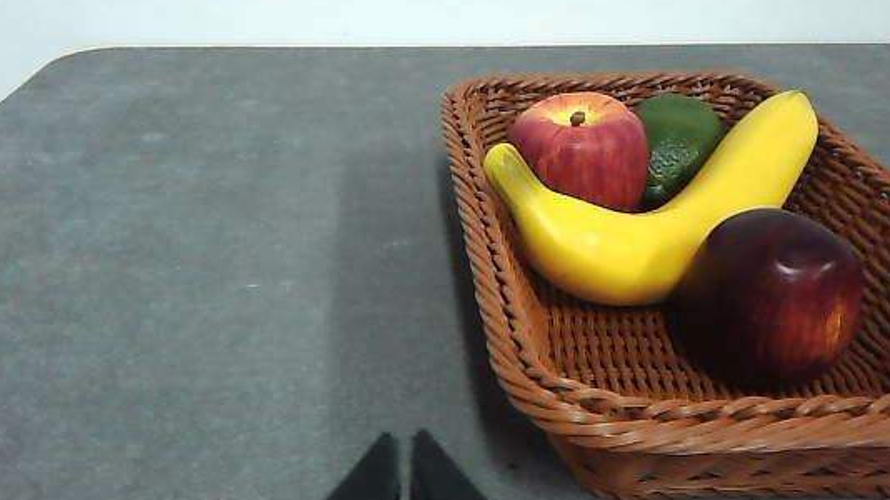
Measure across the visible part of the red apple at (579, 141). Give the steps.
Real size ≈ 6.5 cm
Edges: (514, 121), (648, 164)
Size in the image = √((648 − 514)² + (164 − 121)²) = 141 px
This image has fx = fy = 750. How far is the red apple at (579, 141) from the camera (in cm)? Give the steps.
Depth = focal length × real size ÷ size in the image = 750 × 6.5 ÷ 141 = 34.6 cm
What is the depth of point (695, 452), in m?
0.208
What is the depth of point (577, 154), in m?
0.336
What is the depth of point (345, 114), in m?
0.556
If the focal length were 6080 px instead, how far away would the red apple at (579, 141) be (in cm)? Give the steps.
Depth = focal length × real size ÷ size in the image = 6080 × 6.5 ÷ 141 = 280.3 cm
